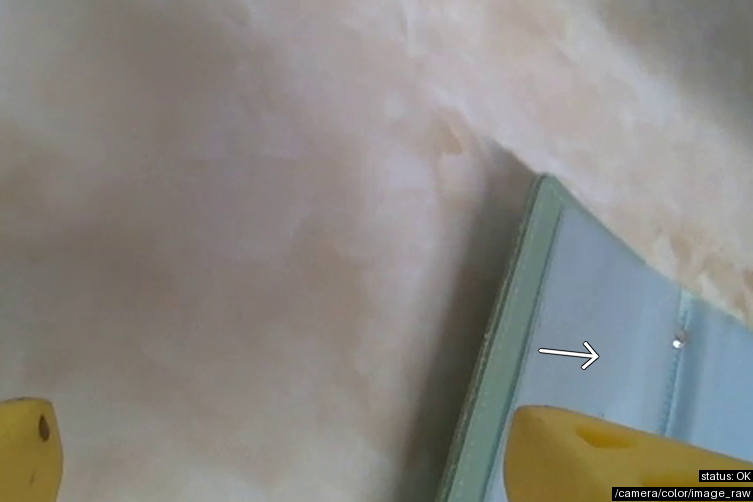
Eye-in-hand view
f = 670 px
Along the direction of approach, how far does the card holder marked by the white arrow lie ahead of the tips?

2.9 inches

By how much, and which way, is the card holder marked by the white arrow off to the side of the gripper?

Right: 3.3 inches

